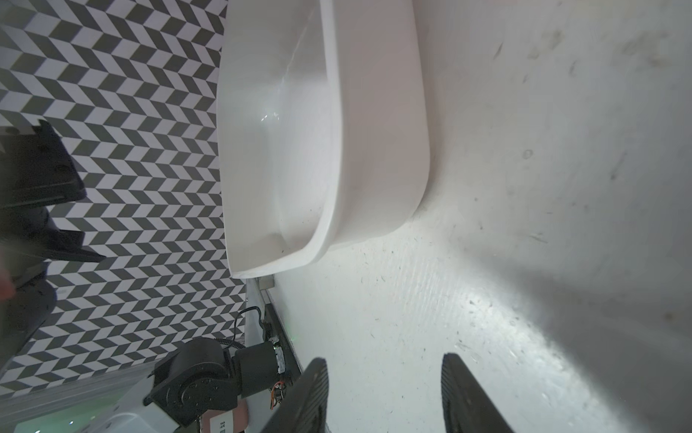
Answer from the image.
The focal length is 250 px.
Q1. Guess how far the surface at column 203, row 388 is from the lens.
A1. It's roughly 0.309 m from the lens.

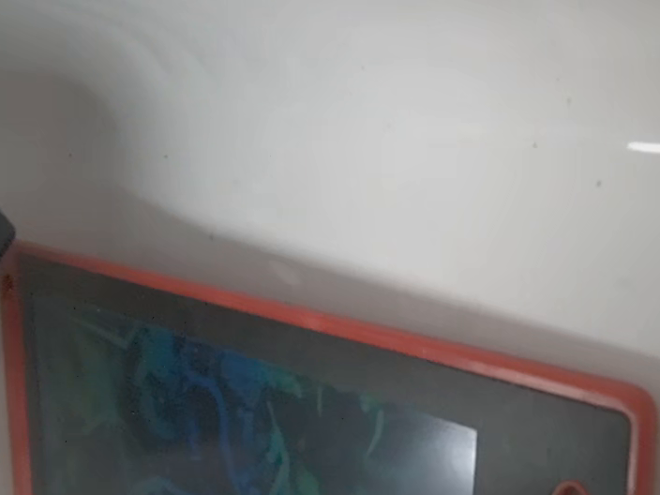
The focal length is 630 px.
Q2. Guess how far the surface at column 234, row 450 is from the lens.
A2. It's roughly 0.143 m from the lens.

